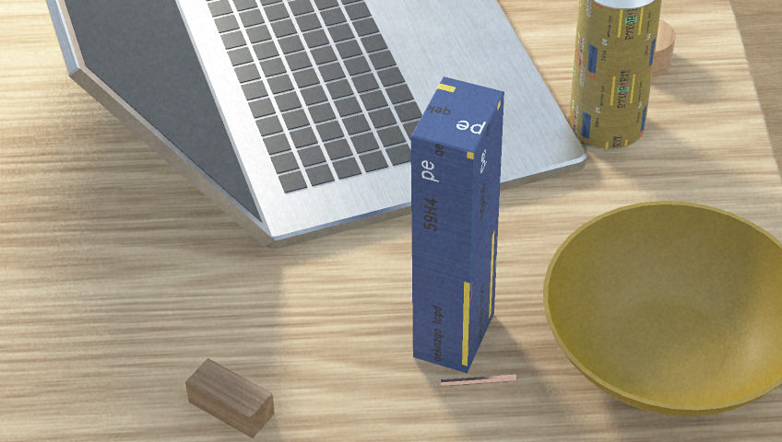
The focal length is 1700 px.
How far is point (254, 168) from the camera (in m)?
1.150
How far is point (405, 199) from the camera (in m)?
1.128
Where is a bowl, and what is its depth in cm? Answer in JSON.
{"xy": [670, 307], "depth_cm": 107.2}
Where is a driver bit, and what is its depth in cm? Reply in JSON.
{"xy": [478, 379], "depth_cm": 103.6}
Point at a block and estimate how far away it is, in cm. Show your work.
Location: (230, 398)
Edges: (191, 375), (269, 419)
Apparent span = √((269 - 191)² + (419 - 375)²) = 90 px
True span ≈ 5.4 cm
Distance from the camera = focal length · true span / apparent span = 1700 · 5.4 / 90 = 102.0 cm
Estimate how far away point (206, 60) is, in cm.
122.4
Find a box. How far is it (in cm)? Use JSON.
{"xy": [455, 221], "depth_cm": 94.7}
